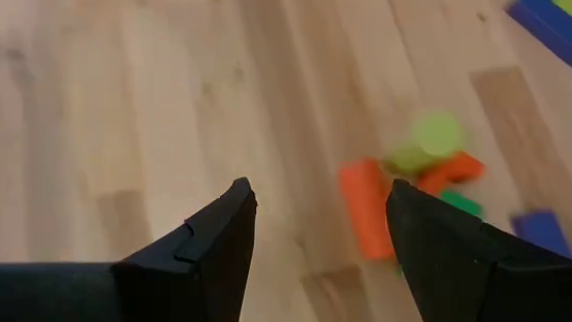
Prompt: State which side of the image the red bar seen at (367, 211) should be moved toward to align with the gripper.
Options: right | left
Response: left

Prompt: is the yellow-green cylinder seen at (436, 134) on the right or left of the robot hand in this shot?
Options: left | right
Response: right

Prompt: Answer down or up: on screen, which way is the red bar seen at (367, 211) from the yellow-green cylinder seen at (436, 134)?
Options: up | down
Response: down

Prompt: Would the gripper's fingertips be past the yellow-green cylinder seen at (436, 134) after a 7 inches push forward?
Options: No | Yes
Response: Yes

